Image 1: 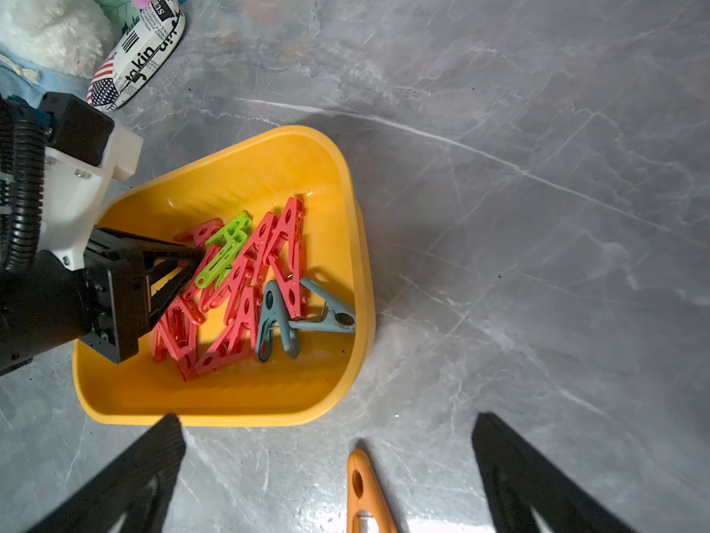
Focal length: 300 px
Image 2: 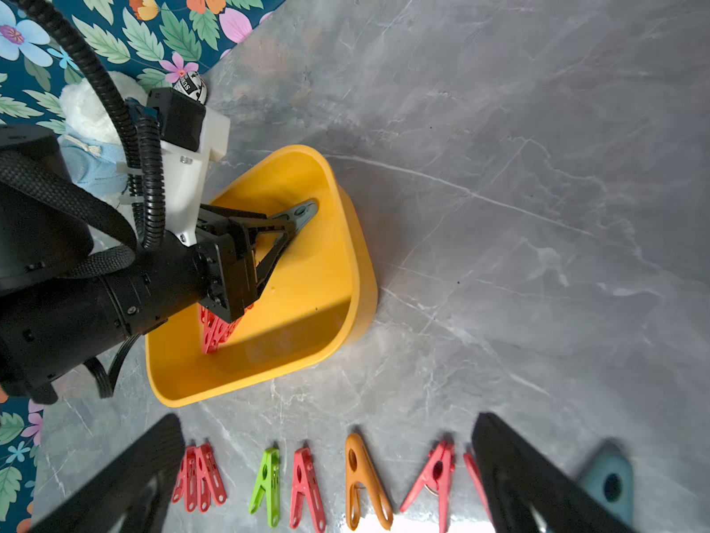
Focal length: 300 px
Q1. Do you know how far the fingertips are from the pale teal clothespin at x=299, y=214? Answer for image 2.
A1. 0.223 m from the fingertips.

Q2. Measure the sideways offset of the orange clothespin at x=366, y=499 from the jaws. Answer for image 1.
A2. 0.028 m to the right, roughly.

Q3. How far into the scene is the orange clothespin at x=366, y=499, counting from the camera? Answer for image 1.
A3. Around 0.180 m.

